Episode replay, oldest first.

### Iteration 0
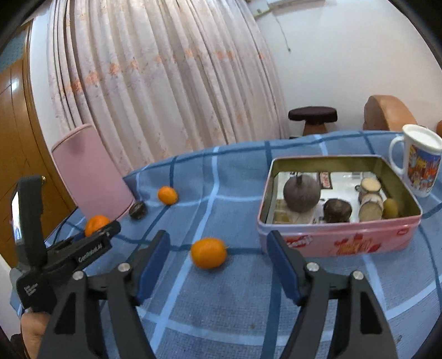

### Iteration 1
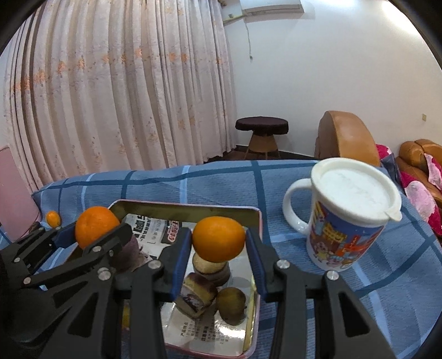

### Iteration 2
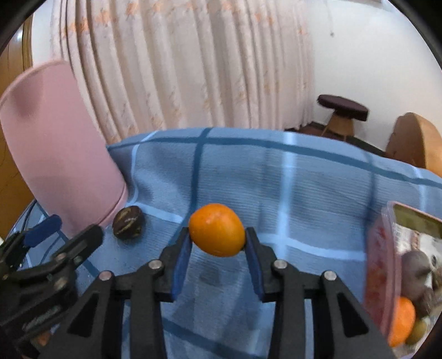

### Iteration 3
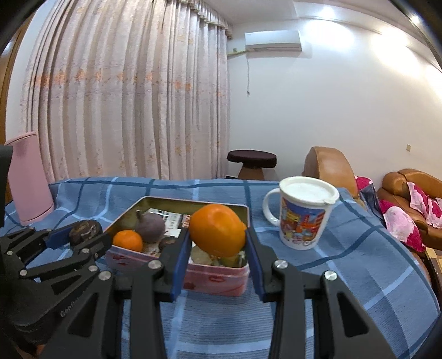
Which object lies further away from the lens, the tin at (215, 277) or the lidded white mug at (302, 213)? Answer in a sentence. The lidded white mug, it's more distant.
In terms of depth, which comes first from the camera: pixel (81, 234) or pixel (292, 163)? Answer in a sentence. The closer one is pixel (81, 234).
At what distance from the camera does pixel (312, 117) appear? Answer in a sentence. Pixel (312, 117) sits about 196.7 cm away.
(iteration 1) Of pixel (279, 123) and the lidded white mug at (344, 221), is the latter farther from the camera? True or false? False.
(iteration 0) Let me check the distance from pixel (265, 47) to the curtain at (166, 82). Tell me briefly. 166.9 cm or so.
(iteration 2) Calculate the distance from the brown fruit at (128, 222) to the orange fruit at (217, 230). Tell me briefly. Straight line: 11.1 cm.
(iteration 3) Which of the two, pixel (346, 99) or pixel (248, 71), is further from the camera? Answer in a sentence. Pixel (248, 71) is more distant.
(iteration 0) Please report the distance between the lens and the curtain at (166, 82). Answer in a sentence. I'd estimate 104.4 cm.
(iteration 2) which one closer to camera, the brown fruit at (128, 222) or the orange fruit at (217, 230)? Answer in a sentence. The orange fruit is closer.
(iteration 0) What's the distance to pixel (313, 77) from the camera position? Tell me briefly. 175.7 cm.
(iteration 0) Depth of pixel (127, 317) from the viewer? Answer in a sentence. That's 3.9 cm.
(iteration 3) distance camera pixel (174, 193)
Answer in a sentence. It's 33.9 cm away.
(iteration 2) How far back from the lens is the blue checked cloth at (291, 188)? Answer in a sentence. Its depth is about 16.0 cm.
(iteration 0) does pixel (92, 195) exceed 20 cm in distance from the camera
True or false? True.
